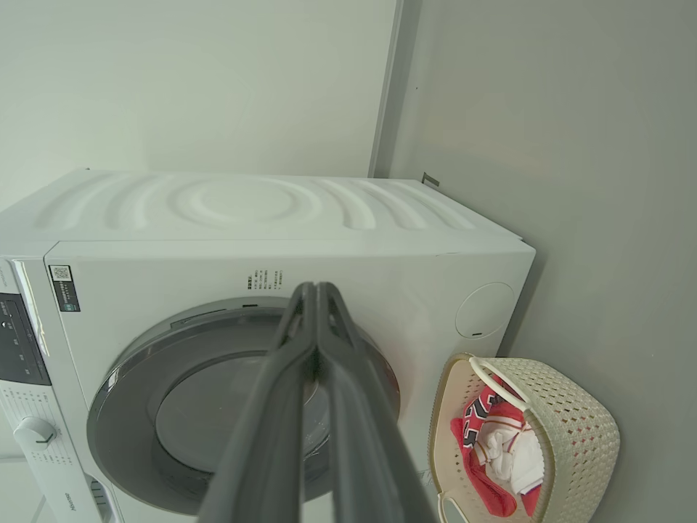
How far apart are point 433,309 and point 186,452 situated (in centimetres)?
49.4

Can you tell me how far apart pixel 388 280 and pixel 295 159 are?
60.4 centimetres

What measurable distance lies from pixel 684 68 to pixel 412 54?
2.245 ft

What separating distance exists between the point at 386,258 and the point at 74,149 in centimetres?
85.3

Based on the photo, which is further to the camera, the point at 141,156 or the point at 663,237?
the point at 141,156

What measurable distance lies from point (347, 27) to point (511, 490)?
100.0 cm

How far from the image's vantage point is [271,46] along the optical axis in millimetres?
872

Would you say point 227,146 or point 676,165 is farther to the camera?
point 227,146

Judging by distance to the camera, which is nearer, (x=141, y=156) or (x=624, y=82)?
(x=624, y=82)

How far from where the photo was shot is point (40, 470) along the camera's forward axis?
531 millimetres

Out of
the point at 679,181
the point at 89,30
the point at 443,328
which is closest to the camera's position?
the point at 679,181

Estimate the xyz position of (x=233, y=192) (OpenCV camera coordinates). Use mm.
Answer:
(-228, -136, 691)

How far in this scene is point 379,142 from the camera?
102.0 centimetres

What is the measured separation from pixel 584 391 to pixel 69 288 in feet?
2.298

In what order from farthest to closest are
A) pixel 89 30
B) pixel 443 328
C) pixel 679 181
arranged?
pixel 89 30, pixel 443 328, pixel 679 181

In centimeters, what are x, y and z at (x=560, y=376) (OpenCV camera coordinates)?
(28.3, 15.6, 49.9)

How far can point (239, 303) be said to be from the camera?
462 mm

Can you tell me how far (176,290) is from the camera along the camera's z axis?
457 mm

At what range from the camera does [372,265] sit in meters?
0.489

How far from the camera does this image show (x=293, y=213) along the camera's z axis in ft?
2.007

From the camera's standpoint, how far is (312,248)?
494 millimetres

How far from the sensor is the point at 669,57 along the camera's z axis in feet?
1.442

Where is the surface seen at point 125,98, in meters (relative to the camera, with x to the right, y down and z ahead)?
(-0.536, -0.396, 0.821)
